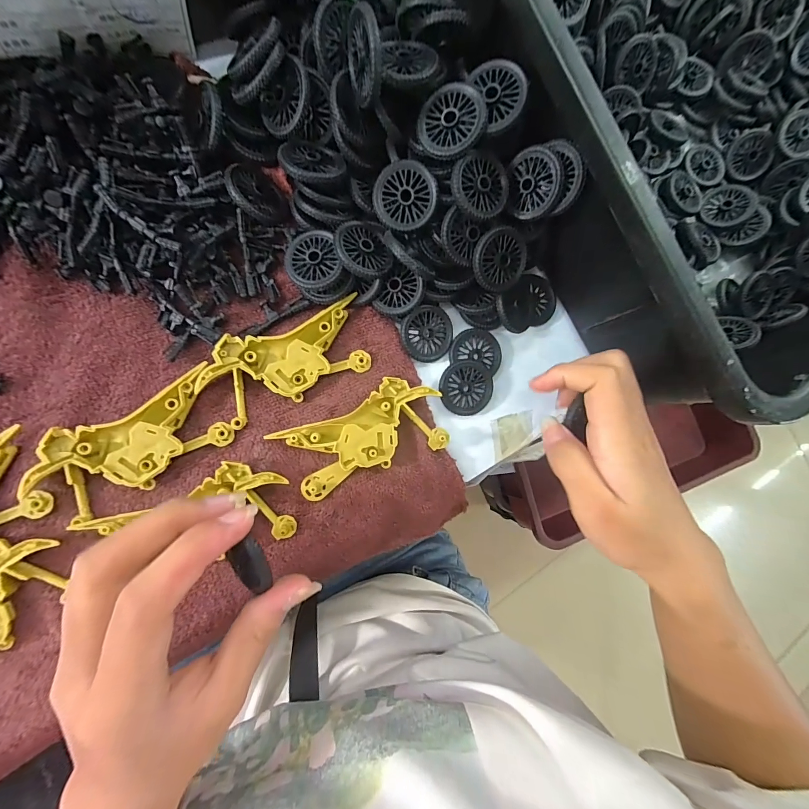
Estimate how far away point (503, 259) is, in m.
0.23
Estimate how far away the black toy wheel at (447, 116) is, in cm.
19.8
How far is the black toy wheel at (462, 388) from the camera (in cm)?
25.1
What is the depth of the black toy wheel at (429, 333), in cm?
24.7
